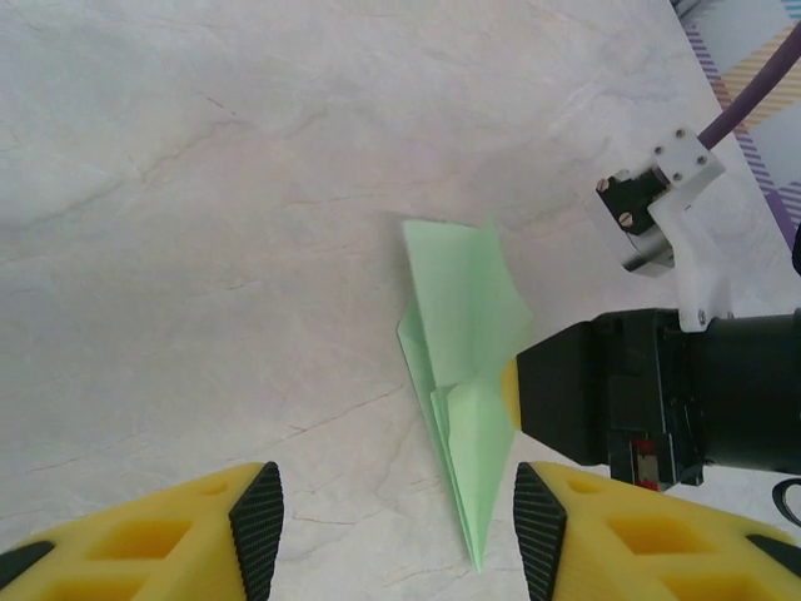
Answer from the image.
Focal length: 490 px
Say how far the tool tip is from the paper plane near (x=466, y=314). (in cm) A rough figure will do. Say it as you would aloud. Twenty-two centimetres
